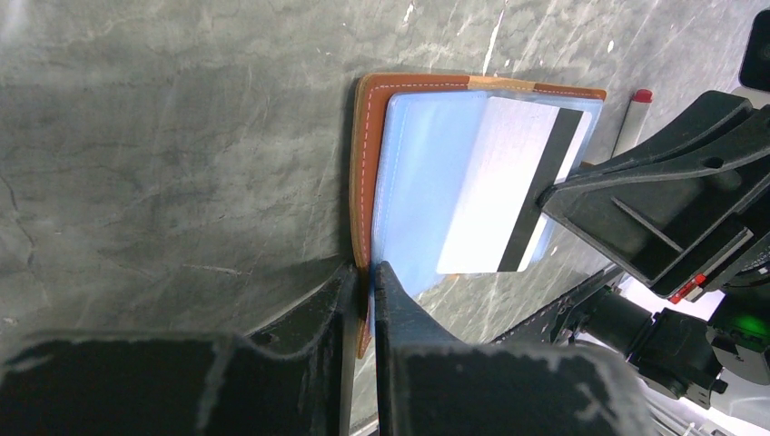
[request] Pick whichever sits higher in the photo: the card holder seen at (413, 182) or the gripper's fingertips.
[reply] The card holder seen at (413, 182).
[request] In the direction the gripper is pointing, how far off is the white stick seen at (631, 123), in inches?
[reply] Approximately 6.5 inches.
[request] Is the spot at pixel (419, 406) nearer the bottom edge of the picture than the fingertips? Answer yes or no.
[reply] Yes.
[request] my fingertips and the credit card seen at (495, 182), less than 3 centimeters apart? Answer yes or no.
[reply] No.
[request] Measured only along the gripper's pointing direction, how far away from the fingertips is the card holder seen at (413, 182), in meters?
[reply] Approximately 0.025 meters.
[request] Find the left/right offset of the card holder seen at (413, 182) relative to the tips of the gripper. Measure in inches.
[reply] 0.7 inches to the right.
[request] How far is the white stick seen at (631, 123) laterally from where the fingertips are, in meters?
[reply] 0.192 meters to the right.
